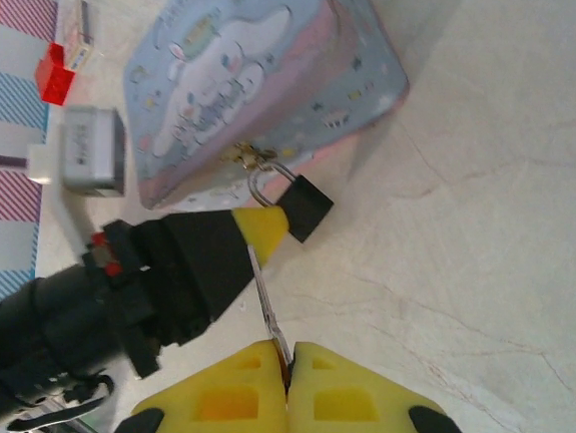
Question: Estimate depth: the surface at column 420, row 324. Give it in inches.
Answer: 8.1

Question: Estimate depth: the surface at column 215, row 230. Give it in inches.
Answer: 7.8

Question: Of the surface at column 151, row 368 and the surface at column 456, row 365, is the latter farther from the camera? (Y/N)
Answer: Y

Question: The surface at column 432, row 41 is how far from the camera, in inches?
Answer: 8.5

